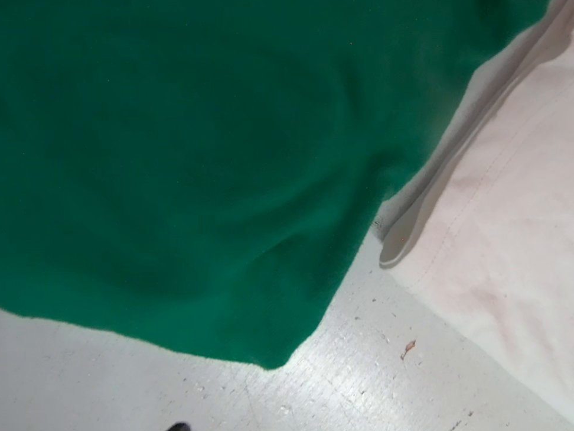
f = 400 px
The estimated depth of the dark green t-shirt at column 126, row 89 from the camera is 4.6 in.
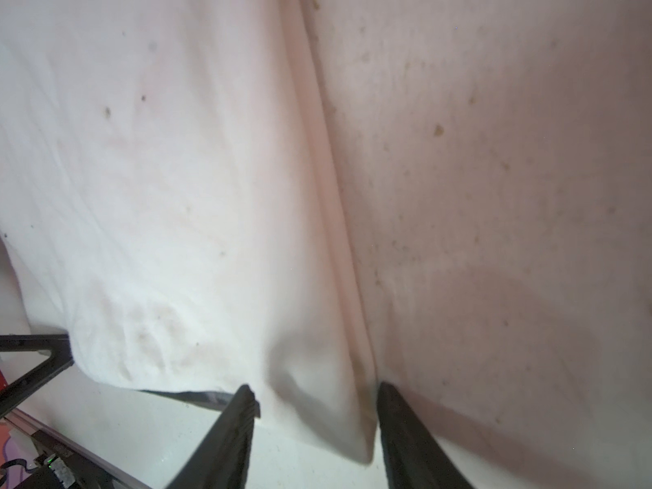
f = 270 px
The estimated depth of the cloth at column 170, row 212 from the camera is 3.5 in.
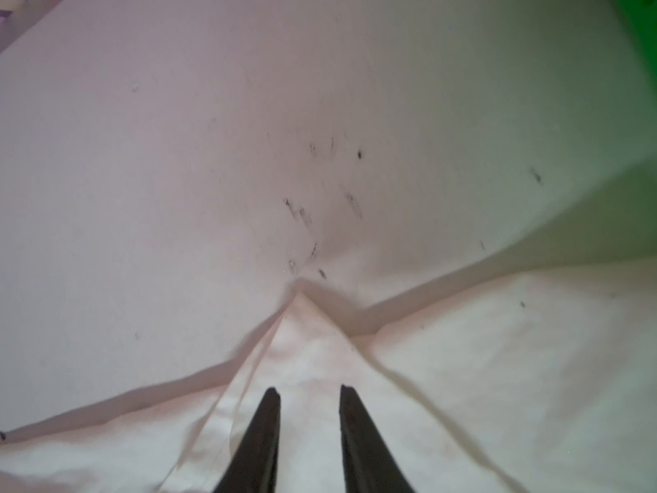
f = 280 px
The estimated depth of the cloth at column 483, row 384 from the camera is 4.9 in.
